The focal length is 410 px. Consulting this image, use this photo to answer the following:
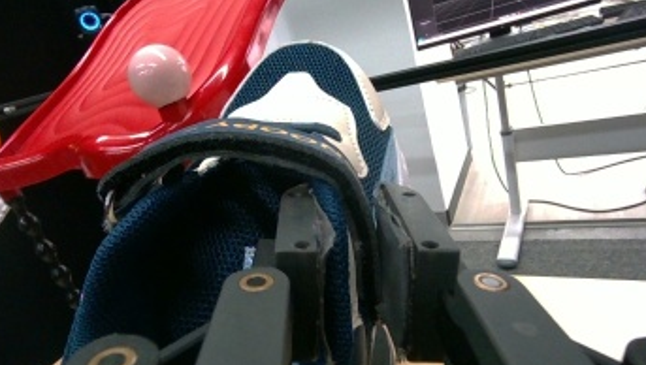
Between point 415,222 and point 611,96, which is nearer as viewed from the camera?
point 415,222

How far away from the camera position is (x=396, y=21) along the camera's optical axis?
5.183 feet

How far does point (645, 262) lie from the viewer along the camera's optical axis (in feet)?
4.395

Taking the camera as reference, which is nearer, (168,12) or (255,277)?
(255,277)

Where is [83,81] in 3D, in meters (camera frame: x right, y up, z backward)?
(-0.240, 0.101, -0.405)

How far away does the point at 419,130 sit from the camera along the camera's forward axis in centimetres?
171.7

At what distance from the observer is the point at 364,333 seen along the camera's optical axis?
0.312ft

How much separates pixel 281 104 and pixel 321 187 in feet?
0.189

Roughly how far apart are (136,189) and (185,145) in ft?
0.063

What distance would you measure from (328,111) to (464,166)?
2.212m

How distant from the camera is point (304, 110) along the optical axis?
0.143 m

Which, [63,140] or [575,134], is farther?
[575,134]

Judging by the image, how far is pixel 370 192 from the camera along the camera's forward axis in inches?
5.05

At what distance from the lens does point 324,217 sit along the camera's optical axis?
3.77 inches

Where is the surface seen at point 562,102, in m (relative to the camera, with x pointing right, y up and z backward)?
(1.080, 0.361, -1.874)

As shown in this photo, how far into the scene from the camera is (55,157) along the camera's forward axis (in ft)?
0.940

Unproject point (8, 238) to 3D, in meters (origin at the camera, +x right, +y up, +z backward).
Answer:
(-0.863, -0.152, -1.086)

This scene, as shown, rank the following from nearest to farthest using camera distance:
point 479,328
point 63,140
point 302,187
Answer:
1. point 479,328
2. point 302,187
3. point 63,140

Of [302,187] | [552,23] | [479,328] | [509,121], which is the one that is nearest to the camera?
[479,328]

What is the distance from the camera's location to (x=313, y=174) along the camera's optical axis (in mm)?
95

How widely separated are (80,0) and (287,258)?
1.588m

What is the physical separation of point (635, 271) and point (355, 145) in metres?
1.569

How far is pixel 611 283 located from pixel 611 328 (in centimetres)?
7.2
